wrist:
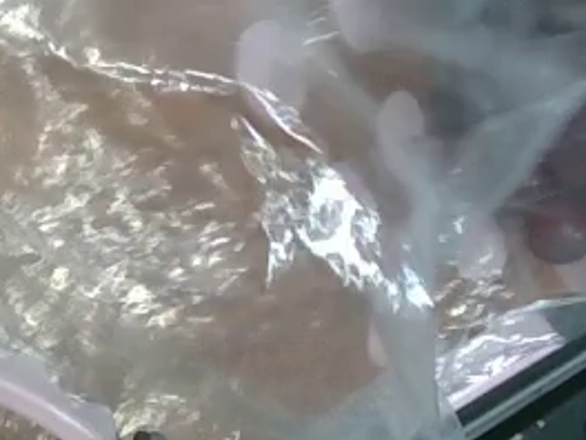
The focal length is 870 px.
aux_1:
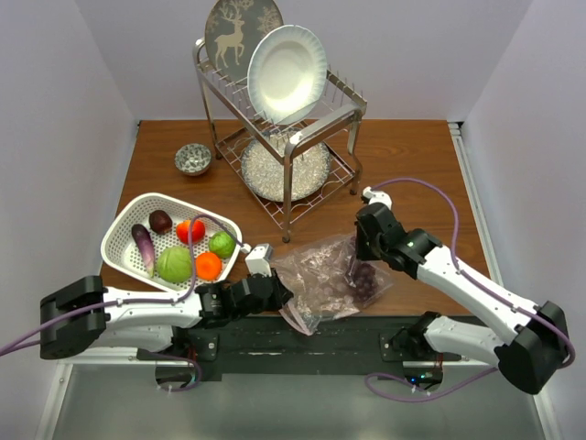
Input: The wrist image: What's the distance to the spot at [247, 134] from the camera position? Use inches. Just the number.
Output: 8.0
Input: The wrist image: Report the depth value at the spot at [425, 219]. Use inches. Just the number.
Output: 9.8
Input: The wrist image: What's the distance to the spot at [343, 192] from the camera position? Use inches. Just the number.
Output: 8.8
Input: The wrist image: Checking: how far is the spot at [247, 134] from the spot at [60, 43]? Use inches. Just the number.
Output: 1.9
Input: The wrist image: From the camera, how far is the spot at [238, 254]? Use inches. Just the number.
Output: 7.9
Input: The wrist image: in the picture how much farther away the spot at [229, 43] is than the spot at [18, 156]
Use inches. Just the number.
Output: 1.3
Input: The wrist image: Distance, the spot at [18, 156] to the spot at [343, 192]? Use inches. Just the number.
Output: 3.4
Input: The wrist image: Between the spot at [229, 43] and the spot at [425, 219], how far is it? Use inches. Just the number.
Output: 3.1
